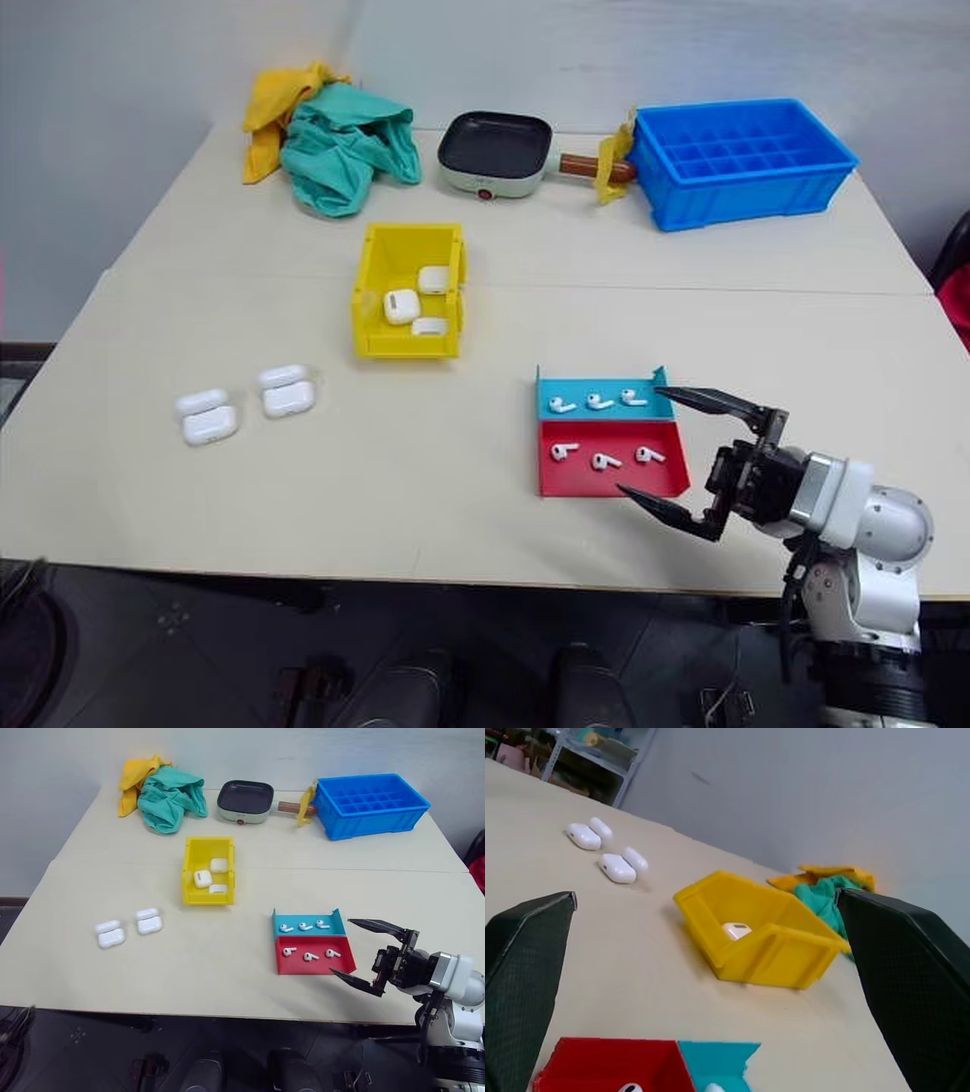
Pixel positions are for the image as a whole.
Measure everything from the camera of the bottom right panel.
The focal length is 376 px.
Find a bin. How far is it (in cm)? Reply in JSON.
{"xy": [758, 932], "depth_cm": 38.2}
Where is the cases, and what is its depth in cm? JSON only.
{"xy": [618, 869], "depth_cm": 49.3}
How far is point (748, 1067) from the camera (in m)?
0.30
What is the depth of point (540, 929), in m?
0.08
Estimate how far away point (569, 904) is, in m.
0.10
